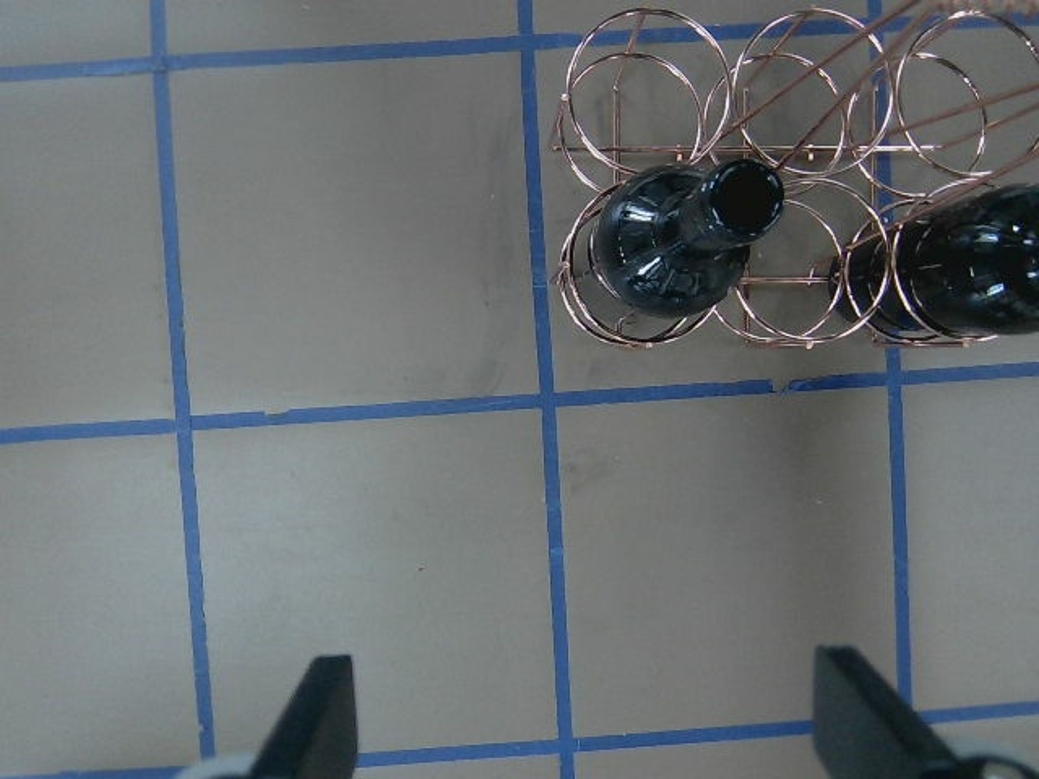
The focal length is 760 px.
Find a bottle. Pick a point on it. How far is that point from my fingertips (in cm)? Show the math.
Where the fingertips would meet: pixel (578, 661), depth ≈ 16.0 cm
Bottle: pixel (676, 228), depth ≈ 31.5 cm
Forward = object depth - fingertip depth = 31.5 - 16.0 = 15.5 cm
Right of the fingertips ≈ 5.2 cm
Down from the fingertips ≈ -12.5 cm
Distance = sqrt(forward^2 + right^2 + down^2) = sqrt(15.5^2 + 5.2^2 + (-12.5)^2) = 20.6 cm
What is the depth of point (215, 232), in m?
0.498
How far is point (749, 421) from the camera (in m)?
0.514
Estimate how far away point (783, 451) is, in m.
0.515
